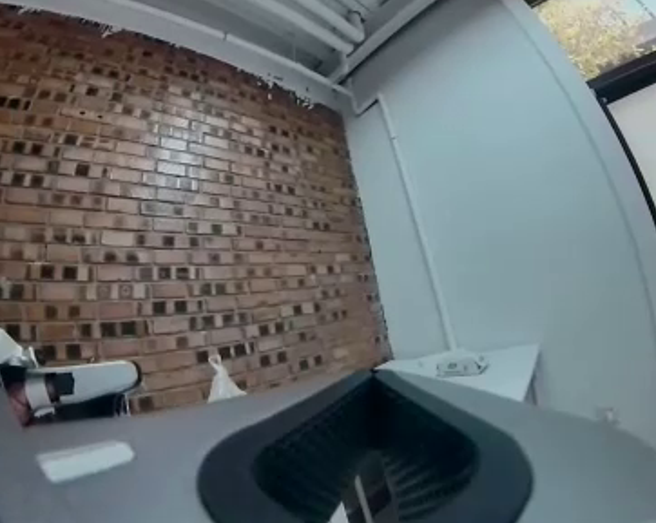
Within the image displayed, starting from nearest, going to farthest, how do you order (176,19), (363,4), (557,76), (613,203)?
(613,203)
(557,76)
(176,19)
(363,4)

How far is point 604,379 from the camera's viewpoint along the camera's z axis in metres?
0.71

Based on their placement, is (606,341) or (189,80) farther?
(189,80)

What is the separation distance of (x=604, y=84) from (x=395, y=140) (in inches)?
47.16

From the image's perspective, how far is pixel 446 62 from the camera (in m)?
1.19

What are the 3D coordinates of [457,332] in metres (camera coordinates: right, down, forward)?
(0.622, 0.360, 1.225)

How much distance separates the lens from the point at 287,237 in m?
1.32

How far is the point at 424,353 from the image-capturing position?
1367mm

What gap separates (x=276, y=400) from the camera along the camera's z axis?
90 millimetres

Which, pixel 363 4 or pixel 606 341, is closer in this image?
pixel 606 341

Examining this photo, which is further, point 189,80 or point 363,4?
point 363,4

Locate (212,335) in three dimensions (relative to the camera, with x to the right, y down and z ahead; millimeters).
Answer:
(-431, 278, 1002)

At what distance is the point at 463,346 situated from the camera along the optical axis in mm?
1203

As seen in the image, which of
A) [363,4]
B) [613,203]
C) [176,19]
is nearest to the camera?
[613,203]

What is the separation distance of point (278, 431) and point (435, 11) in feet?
6.79

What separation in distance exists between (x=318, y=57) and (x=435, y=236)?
1.69m

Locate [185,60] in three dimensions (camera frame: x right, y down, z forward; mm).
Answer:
(-781, -1002, 1148)

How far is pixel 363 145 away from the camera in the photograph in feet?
5.60

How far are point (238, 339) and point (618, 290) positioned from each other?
58.16 inches

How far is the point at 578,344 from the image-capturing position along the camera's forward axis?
0.80m

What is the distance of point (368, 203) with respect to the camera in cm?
167.3

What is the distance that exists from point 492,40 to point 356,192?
120.8cm

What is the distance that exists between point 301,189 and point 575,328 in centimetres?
145.3
